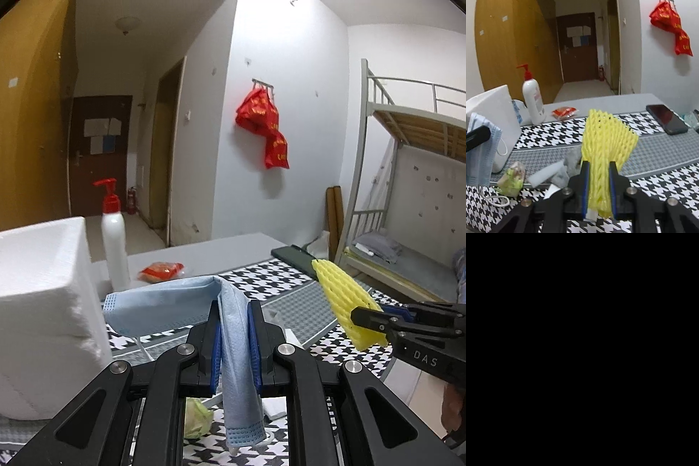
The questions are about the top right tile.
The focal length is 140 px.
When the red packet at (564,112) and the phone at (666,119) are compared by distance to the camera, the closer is the phone.
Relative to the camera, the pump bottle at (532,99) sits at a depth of 39 centimeters.
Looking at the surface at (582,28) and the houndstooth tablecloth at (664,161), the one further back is the surface at (582,28).
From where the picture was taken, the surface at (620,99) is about 53 centimeters away.
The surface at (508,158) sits 31 centimeters from the camera.
